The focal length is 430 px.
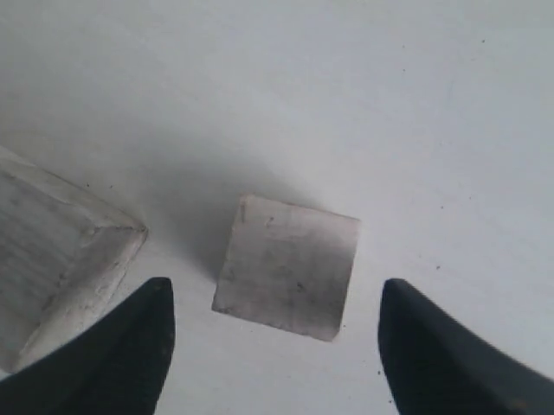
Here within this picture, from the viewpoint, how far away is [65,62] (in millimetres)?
183

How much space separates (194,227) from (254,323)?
0.045 meters

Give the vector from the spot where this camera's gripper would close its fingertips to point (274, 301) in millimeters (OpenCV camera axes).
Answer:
(-2, 0, 10)

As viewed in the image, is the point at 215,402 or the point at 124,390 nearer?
the point at 124,390

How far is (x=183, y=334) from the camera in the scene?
16.7 centimetres

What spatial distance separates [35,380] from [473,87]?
0.569 ft

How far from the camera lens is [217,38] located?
181 millimetres

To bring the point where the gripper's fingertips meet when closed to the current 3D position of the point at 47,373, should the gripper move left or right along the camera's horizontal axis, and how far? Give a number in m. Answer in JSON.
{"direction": "left", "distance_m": 0.040}

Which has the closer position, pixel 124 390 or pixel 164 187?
pixel 124 390

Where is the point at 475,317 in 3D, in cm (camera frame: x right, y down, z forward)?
(7.6, 4.9, 16.3)

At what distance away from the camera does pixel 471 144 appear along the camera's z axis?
171 mm

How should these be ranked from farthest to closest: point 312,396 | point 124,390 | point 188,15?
point 188,15
point 312,396
point 124,390

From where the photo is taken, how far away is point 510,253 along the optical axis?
0.541 feet

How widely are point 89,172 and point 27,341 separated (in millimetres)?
75

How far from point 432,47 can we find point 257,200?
0.102 m

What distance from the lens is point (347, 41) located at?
179mm

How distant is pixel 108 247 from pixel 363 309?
3.77 inches

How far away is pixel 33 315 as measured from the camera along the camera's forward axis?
0.399ft

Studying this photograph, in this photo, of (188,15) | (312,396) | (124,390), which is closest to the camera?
(124,390)

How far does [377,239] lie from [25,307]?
0.396 ft

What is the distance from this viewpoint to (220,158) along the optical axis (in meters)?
0.175

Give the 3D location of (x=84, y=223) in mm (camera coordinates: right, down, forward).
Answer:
(-56, 10, 125)

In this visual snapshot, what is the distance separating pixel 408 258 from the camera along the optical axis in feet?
0.546

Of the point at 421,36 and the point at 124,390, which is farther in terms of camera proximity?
the point at 421,36

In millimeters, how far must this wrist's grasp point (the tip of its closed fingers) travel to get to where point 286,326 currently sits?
12

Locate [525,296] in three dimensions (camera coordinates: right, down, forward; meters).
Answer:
(0.094, 0.041, 0.163)

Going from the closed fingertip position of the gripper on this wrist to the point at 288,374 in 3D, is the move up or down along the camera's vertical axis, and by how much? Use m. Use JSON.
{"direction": "down", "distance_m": 0.037}
